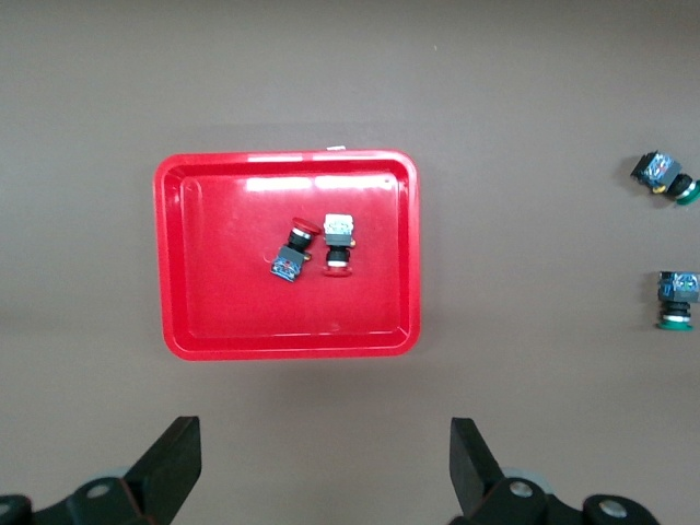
Q: Is the red tray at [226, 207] positioned less than 70cm from the arm's fingertips?
A: yes
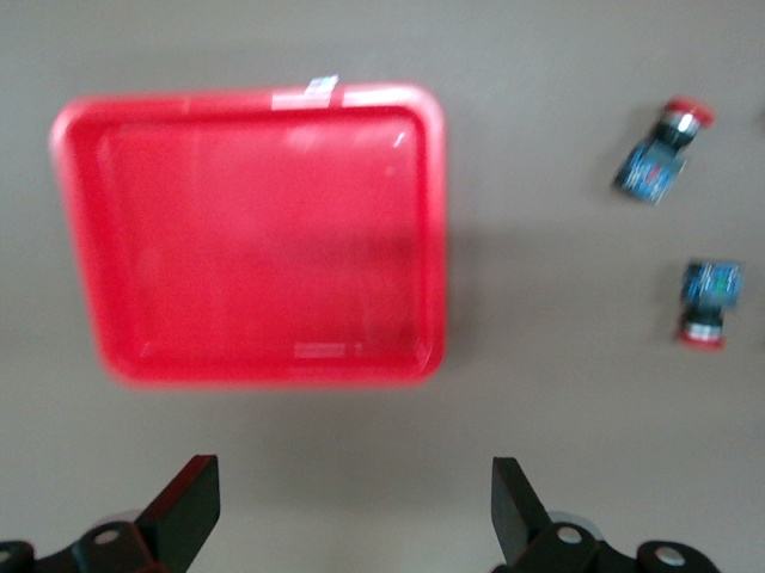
Q: Is the red tray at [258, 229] positioned less than 70cm from the arm's fingertips?
A: yes
